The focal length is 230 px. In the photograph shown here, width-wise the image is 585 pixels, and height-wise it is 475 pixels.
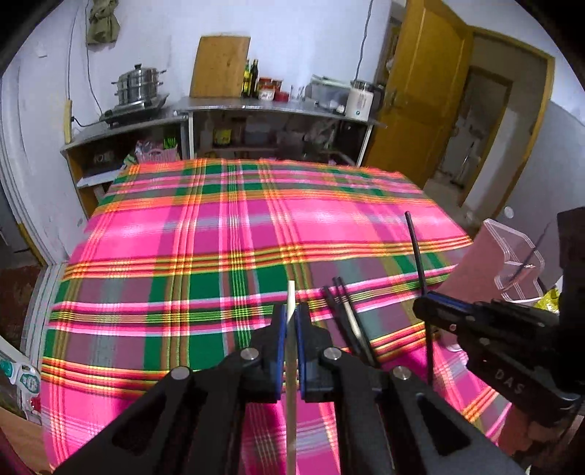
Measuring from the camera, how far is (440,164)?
2.686m

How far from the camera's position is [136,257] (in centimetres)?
24.2

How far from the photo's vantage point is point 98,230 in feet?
0.851

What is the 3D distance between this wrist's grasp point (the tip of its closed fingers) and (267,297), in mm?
109

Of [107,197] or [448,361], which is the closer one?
[448,361]

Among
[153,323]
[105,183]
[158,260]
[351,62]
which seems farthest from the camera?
[351,62]

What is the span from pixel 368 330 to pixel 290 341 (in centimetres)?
14.7

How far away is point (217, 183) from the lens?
15.20 inches

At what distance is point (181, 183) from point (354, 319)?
37.0cm

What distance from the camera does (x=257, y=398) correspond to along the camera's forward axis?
66 mm

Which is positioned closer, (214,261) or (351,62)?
(214,261)

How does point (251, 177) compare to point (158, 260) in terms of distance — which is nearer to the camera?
point (158, 260)

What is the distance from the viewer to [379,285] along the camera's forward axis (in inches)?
10.68

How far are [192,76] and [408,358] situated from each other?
158.8cm

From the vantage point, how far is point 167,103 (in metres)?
0.998

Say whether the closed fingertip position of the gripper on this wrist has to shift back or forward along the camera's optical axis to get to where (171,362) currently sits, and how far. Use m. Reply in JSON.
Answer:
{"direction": "forward", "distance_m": 0.039}

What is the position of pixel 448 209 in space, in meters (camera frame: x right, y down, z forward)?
(1.883, -0.498, 2.137)

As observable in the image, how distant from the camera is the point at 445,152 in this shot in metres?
2.536

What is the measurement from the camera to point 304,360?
77 millimetres

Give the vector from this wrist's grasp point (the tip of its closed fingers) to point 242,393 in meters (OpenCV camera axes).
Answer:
(-0.015, 0.013, -0.067)

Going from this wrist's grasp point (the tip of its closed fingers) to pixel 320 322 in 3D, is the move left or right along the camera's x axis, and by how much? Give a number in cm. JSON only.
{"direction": "right", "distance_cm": 3.3}

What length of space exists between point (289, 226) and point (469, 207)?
3.078 meters

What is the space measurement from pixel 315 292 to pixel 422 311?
0.426ft

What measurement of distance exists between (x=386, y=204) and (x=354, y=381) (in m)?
0.433

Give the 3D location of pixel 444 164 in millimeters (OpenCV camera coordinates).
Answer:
(2403, -1341, 2698)

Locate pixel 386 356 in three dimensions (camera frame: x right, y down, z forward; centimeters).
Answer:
(10.4, 11.2, 20.5)

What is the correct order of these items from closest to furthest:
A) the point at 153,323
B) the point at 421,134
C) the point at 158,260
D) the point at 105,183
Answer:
the point at 153,323, the point at 158,260, the point at 105,183, the point at 421,134
